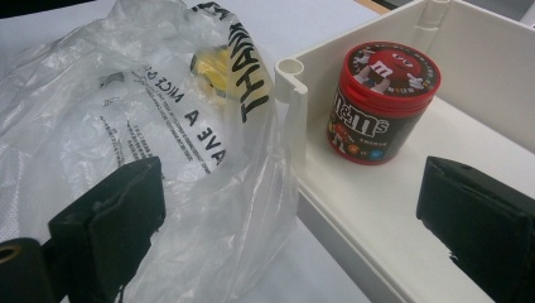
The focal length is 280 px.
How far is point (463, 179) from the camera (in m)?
0.075
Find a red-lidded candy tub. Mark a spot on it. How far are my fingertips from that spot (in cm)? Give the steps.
Where the fingertips would meet: pixel (288, 167), depth ≈ 11.2 cm
Red-lidded candy tub: pixel (380, 100), depth ≈ 17.3 cm
Ahead = object depth − fingertip depth = 17.3 − 11.2 = 6.1 cm
Right of the fingertips ≈ 6.3 cm
Down from the fingertips ≈ -3.9 cm
Total distance = √(ahead² + right² + down²) = √(6.1² + 6.3² + (-3.9)²) = 9.6 cm
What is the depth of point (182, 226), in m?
0.160
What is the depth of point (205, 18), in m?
0.298
